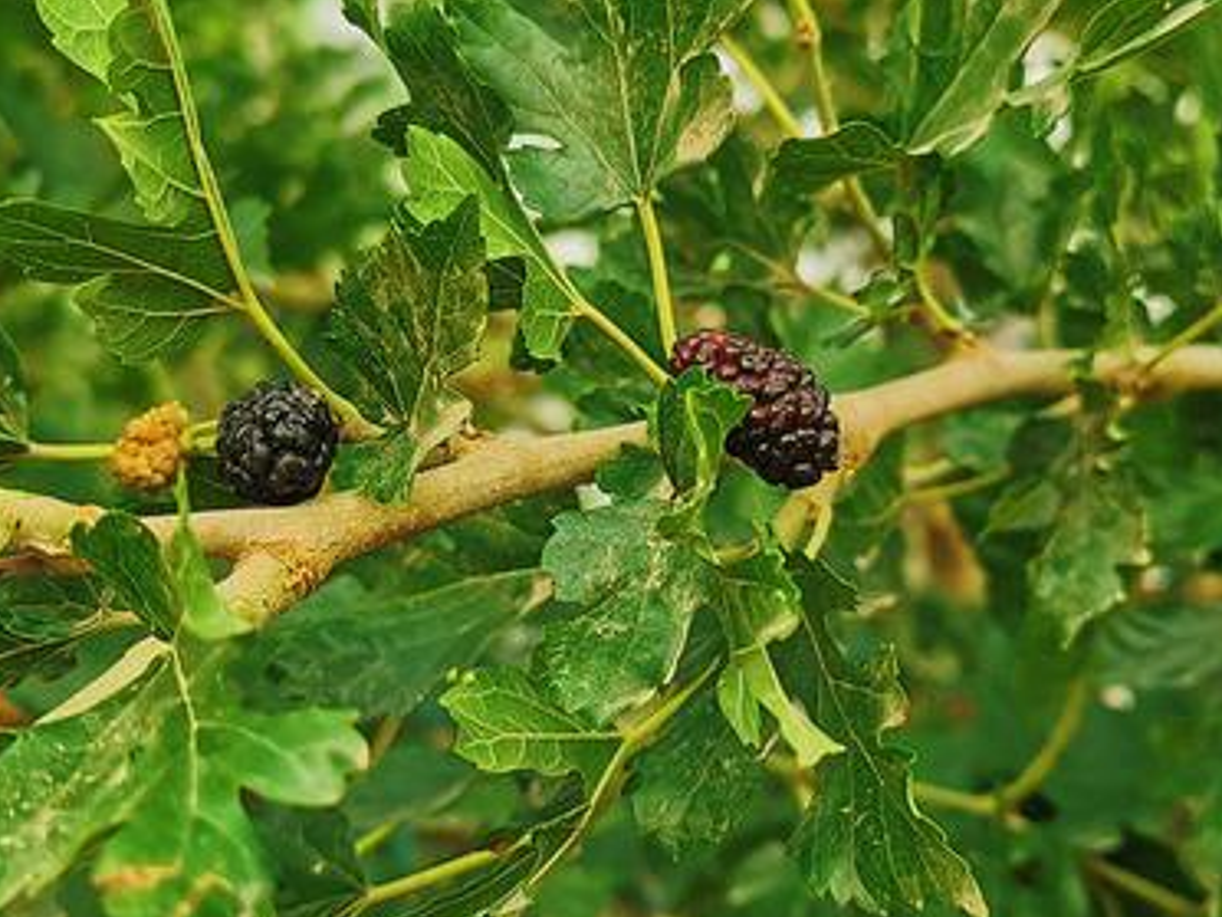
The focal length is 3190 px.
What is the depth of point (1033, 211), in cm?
50.4
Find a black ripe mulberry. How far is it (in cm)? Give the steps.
Position in the image: (776, 405)
Edges: (704, 333), (826, 471)
Size in the image = √((826 - 704)² + (471 - 333)²) = 184 px
Actual size ≈ 2.2 cm
Depth = focal length · actual size / size in the image = 3190 · 2.2 / 184 = 38.1 cm
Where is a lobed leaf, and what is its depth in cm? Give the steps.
Position in the image: (412, 336)
Edges: (385, 501), (435, 221)
Size in the image = √((435 - 385)² + (501 - 221)²) = 284 px
Actual size ≈ 3.2 cm
Depth = focal length · actual size / size in the image = 3190 · 3.2 / 284 = 35.9 cm
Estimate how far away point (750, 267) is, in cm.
47.4
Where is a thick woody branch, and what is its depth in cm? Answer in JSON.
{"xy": [359, 527], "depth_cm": 36.0}
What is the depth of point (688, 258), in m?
0.482
